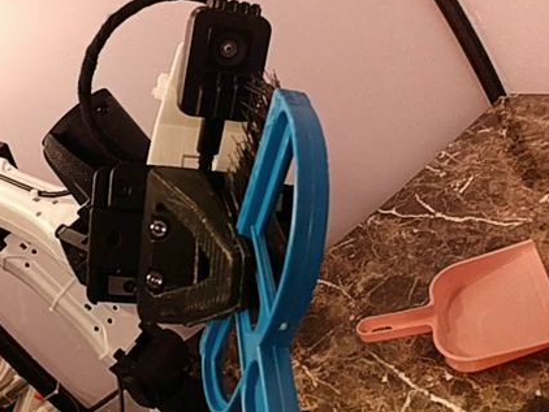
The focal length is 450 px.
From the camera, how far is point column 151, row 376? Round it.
About 46 centimetres.
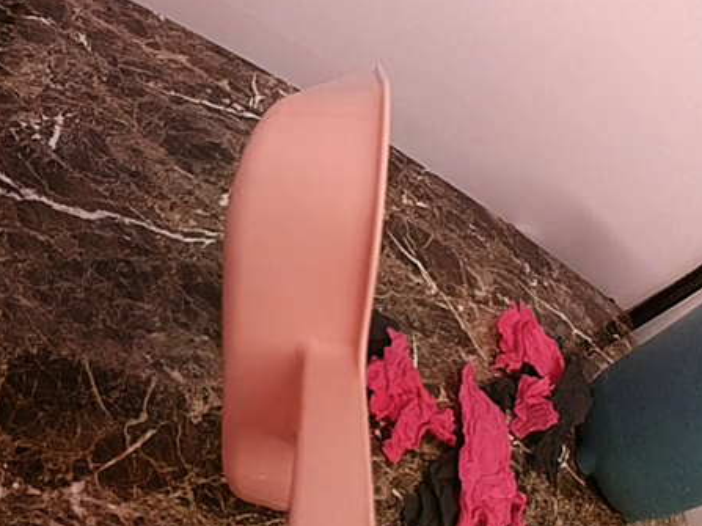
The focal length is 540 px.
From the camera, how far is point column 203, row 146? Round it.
About 45 centimetres.
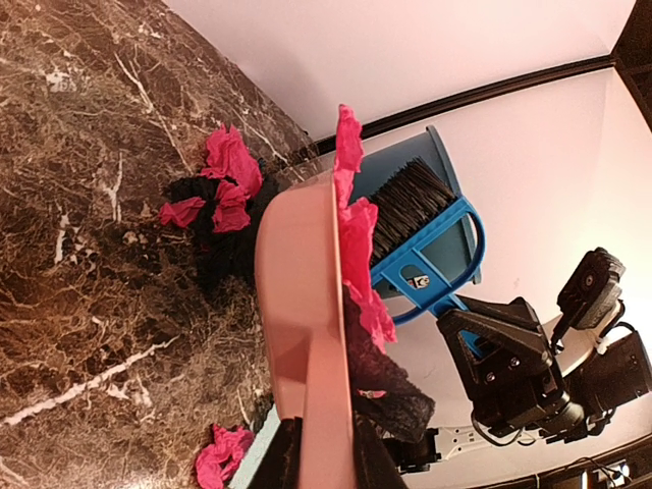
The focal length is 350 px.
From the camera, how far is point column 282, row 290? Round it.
About 13 centimetres.
